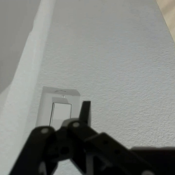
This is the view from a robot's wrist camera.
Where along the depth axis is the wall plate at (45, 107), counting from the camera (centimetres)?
Close to 32.3 cm.
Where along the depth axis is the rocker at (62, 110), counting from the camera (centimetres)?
Close to 32.2 cm.
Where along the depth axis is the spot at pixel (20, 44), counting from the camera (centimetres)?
Close to 39.1 cm.
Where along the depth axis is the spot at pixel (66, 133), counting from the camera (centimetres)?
Close to 11.3 cm.
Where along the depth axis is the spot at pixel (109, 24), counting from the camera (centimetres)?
Close to 51.4 cm.
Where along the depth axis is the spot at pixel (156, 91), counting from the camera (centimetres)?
Close to 39.1 cm.
